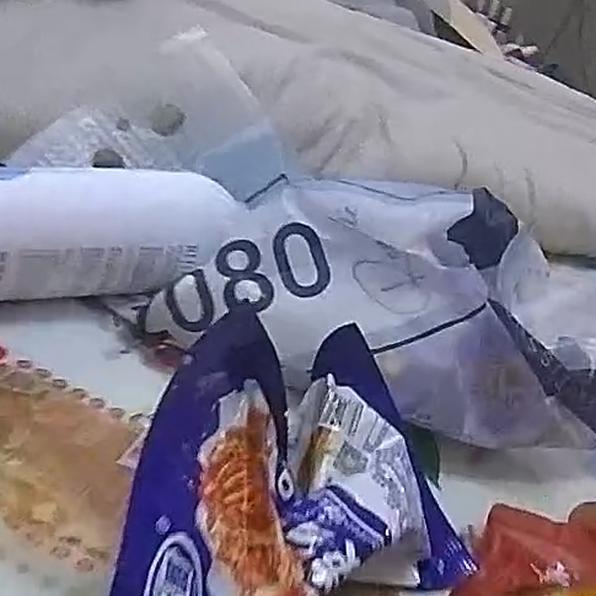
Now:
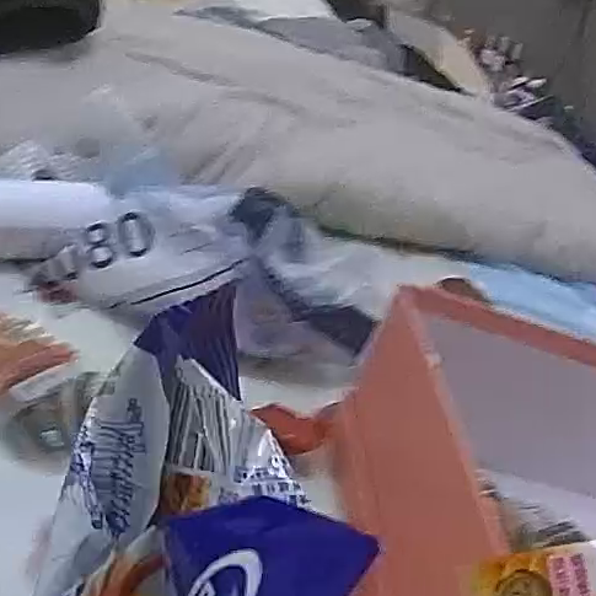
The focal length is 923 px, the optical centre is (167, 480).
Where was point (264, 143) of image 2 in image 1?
[374, 117]
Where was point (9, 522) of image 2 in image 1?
out of view
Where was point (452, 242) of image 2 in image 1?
[586, 248]
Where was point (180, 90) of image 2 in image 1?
[261, 43]
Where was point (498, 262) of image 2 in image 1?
out of view
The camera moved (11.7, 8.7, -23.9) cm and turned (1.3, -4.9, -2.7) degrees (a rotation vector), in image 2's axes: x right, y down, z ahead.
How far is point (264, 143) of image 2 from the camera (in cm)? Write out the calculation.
In image 1: (374, 117)
Lens distortion: too large to triangulate
Depth ≈ 83.7 cm
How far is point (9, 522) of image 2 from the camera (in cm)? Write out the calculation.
In image 1: out of view, so can't triangulate
Depth ≈ 46.7 cm
